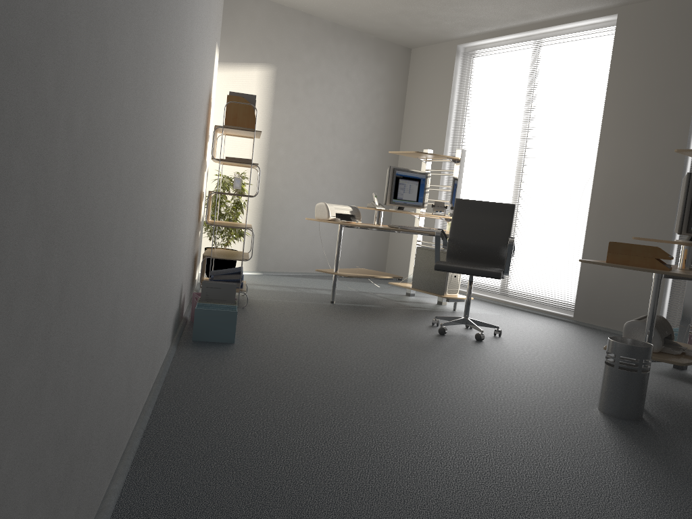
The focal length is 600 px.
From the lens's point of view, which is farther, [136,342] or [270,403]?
[270,403]

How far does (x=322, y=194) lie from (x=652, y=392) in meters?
4.55

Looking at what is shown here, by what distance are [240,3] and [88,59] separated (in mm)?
5766

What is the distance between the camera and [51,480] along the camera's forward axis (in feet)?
3.51

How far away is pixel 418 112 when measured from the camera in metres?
7.63

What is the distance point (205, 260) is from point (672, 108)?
4.20 metres

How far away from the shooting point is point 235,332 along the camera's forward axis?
3554 millimetres

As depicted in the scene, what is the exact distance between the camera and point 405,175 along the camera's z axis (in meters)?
5.84

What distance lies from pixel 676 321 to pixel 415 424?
3627mm

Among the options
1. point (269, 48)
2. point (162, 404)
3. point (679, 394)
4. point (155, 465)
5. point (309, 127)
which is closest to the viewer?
point (155, 465)

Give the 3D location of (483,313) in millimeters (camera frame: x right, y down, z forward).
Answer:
(1323, 523, 5765)

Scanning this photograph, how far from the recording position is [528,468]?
2201 mm

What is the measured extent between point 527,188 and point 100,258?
5.68 metres

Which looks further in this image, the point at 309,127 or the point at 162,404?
the point at 309,127

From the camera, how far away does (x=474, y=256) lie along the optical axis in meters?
4.82

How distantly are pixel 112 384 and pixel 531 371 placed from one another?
9.05 ft

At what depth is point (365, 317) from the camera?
4.88 m

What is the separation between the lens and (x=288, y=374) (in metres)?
3.05

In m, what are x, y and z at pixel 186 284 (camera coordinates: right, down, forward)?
(-1.07, 0.17, 4.00)

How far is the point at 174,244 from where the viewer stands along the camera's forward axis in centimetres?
294

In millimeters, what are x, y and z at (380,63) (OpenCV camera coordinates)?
(436, -2449, 7500)

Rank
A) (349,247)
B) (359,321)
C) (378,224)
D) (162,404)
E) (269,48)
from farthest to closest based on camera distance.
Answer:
(349,247) → (269,48) → (378,224) → (359,321) → (162,404)

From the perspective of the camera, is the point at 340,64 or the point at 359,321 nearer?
the point at 359,321
